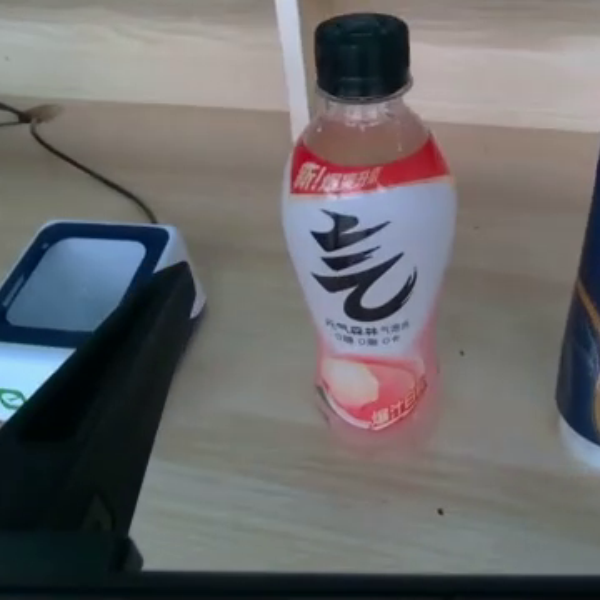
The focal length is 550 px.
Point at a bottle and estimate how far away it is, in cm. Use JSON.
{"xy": [367, 199], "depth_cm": 15.6}
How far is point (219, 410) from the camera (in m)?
0.306
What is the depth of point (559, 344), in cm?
33.1
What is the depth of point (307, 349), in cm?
33.5
